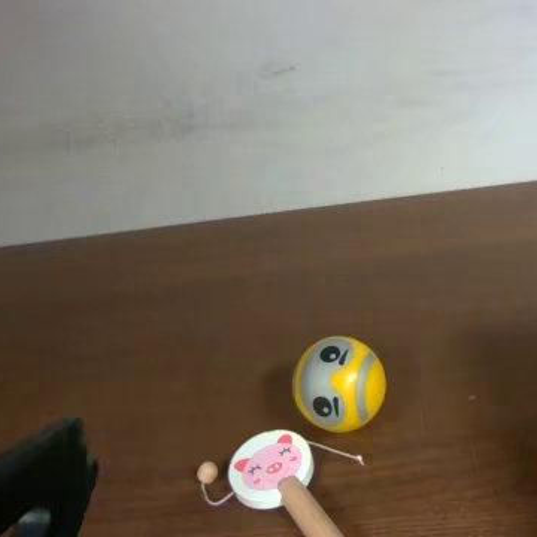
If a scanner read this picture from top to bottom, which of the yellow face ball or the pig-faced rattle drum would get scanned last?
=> the pig-faced rattle drum
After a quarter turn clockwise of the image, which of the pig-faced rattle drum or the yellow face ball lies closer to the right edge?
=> the yellow face ball
